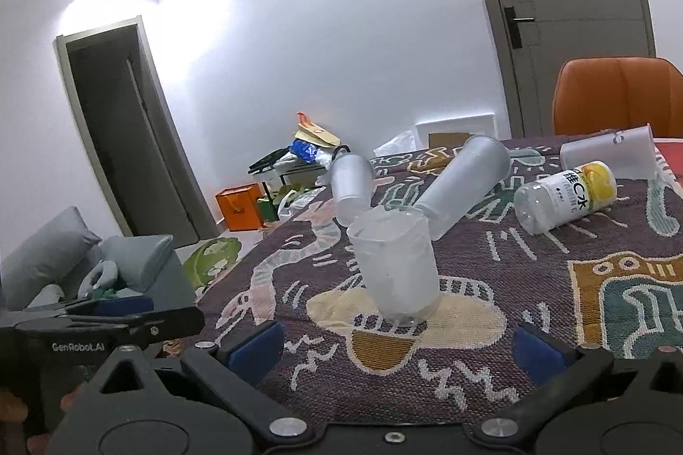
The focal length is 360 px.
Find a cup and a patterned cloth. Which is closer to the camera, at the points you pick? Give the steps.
Cup: at (482, 163), depth: about 49.5 cm
Patterned cloth: at (635, 277), depth: about 29.1 cm
Depths: 29.1 < 49.5
Closer to the camera: patterned cloth
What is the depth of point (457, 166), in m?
0.491
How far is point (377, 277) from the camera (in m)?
0.309
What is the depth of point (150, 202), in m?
2.653
